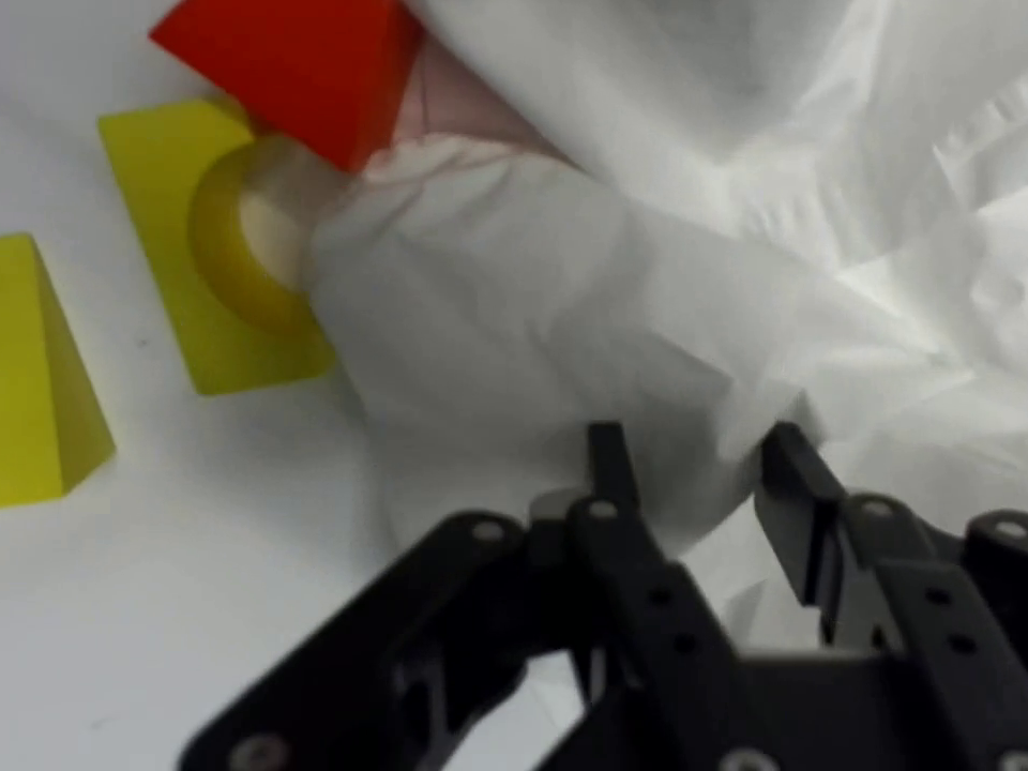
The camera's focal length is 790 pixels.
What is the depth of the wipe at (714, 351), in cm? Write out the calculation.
True span ≈ 12.5 cm
Edge pixels: (329, 337), (952, 361)
Apparent span = √((952 - 329)² + (361 - 337)²) = 623 px
Distance = focal length · true span / apparent span = 790 · 12.5 / 623 = 15.9 cm
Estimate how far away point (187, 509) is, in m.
0.212
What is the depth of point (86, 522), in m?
0.213
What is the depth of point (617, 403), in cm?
15.0
